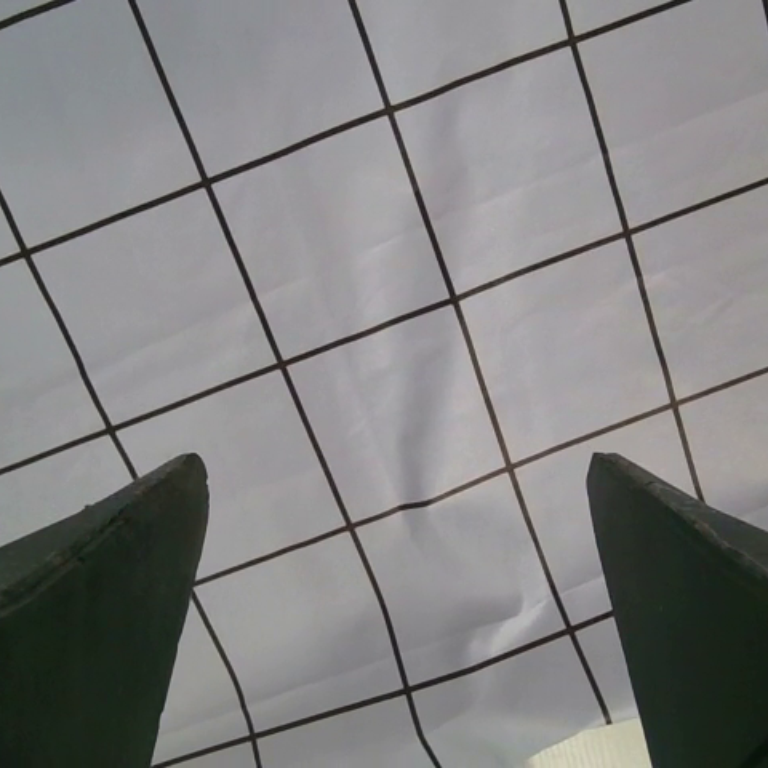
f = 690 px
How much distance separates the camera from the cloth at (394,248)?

29.7 cm

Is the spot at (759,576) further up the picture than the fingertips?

no

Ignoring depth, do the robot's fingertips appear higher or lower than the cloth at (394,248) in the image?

lower

